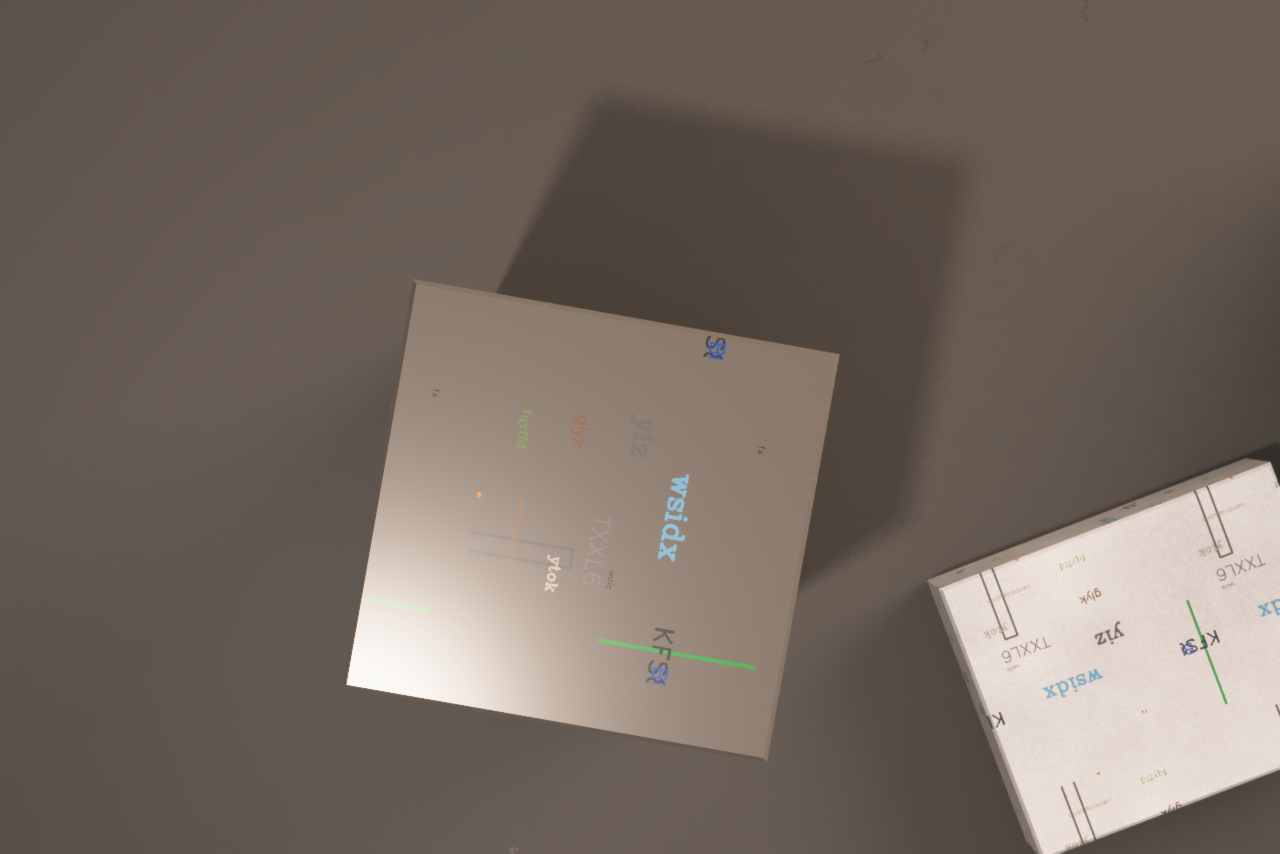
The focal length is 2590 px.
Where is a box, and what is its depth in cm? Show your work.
Location: (590, 520)
Edges: (377, 483), (802, 558)
Size in the image = sqrt((802 - 377)^2 + (558 - 483)^2) = 432 px
Real size ≈ 7.2 cm
Distance from the camera = focal length * real size / size in the image = 2590 * 7.2 / 432 = 43.2 cm
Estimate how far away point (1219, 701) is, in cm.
61.8
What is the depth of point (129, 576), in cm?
64.5
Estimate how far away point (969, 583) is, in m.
0.617
